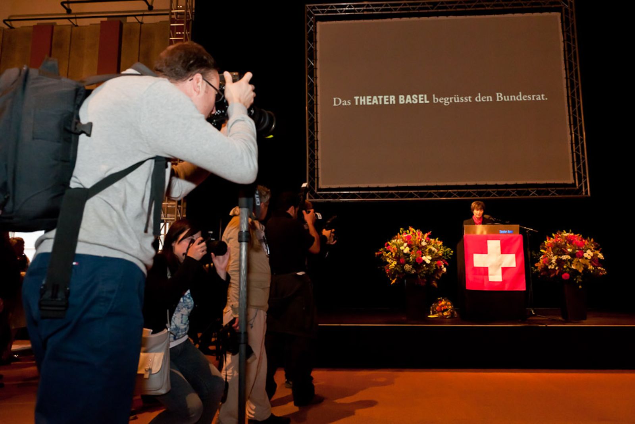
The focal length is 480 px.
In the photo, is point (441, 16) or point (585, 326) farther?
point (441, 16)

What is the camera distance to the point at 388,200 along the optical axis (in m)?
6.24

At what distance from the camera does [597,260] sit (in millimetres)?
5164

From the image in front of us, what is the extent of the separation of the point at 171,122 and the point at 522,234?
526 centimetres

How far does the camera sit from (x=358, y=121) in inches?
248

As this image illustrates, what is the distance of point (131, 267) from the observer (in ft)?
3.28

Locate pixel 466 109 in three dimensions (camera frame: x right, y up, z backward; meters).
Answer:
(1.94, 1.33, -6.20)

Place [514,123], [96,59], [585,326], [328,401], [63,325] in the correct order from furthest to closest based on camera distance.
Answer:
[96,59] → [514,123] → [585,326] → [328,401] → [63,325]

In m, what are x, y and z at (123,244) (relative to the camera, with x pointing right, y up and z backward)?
(-0.40, -0.07, -0.99)

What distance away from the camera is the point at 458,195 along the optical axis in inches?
262

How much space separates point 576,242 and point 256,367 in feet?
13.1

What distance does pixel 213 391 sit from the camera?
2170 mm

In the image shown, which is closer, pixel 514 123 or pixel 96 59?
pixel 514 123

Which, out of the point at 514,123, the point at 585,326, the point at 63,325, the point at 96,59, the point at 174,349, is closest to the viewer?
the point at 63,325

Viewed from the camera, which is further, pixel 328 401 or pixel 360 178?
pixel 360 178

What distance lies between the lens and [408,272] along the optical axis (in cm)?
532

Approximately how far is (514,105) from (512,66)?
53cm

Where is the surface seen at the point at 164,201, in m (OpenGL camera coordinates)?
(-2.07, 0.15, -6.48)

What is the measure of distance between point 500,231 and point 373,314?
72.1 inches

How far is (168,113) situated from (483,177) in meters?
5.65

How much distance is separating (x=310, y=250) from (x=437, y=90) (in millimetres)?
3330

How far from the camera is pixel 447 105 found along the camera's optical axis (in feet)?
20.5

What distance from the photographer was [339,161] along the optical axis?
630cm
